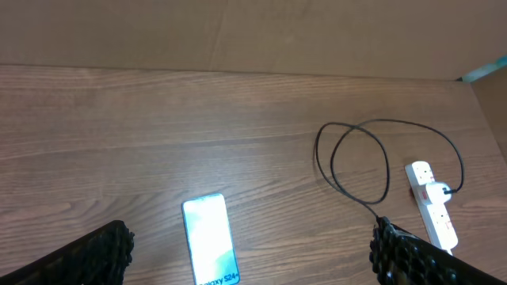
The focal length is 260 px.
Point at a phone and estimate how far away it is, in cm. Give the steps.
Location: (215, 268)
Opposite edges: (189, 245), (231, 238)
Size in the image = sqrt((231 - 189)^2 + (245 - 238)^2) = 43 px
Actual size ≈ 7.4 cm
Depth = focal length * actual size / size in the image = 260 * 7.4 / 43 = 44.7 cm
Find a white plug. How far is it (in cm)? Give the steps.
Location: (428, 189)
Opposite edges: (421, 161), (451, 248)
Size in the image = sqrt((451 - 421)^2 + (248 - 161)^2) = 92 px
Actual size ≈ 20.8 cm
Depth = focal length * actual size / size in the image = 260 * 20.8 / 92 = 58.8 cm
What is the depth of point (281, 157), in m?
0.56
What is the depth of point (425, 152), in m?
0.70
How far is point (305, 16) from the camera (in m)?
0.47
